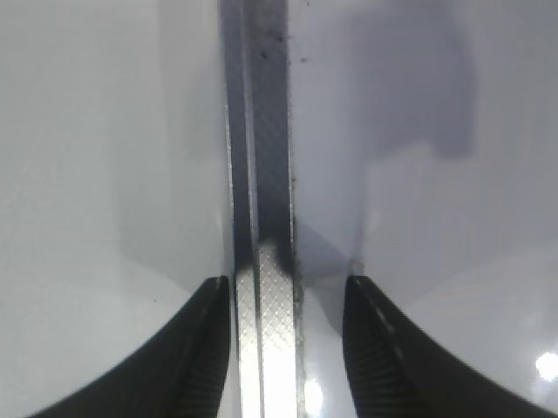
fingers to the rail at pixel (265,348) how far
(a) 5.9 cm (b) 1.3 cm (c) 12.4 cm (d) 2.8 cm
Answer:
b
